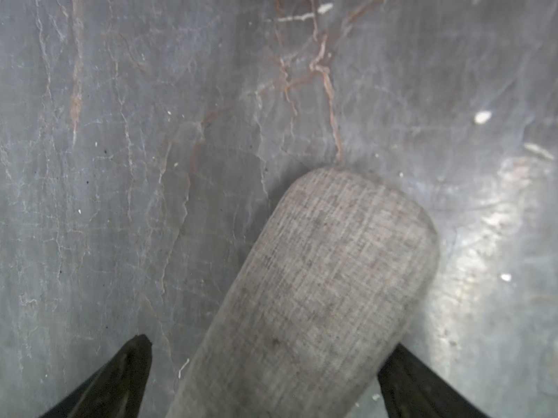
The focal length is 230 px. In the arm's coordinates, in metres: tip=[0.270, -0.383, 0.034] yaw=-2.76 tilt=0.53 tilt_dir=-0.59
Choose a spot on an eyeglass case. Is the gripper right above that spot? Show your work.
Eyeglass case: pixel (323, 274)
Where the gripper would land: (266, 343)
Offset right in the image ≈ 0.023 m
Offset up in the image ≈ 0.030 m
Image right, in the arm's axes = (cos(yaw), sin(yaw)) = (cos(-2.76), sin(-2.76)) = (-0.928, -0.372)
Image up, in the arm's axes = (-sin(yaw), cos(yaw)) = (0.372, -0.928)
Move = offset right * image right + offset up * image up = 0.023 * (-0.928, -0.372) + 0.030 * (0.372, -0.928) = (-0.010, -0.036) m
Target = tip + move = (0.270, -0.383) + (-0.010, -0.036) = (0.260, -0.419) m
Length of the move = sqrt((-0.010)^2 + (-0.036)^2) = 0.037 m
Lined up (within 0.02 m)? 0.037 >= 0.02, so no
